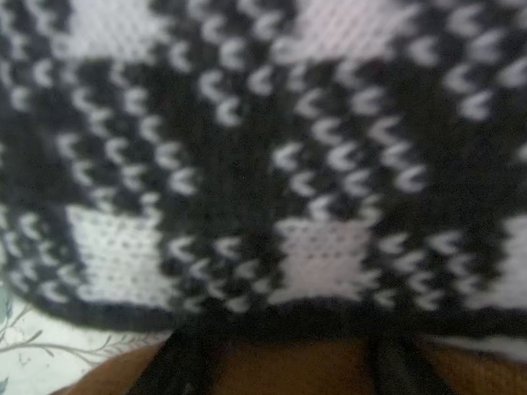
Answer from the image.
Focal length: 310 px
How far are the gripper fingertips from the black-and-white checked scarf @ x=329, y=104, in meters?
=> Approximately 0.072 m
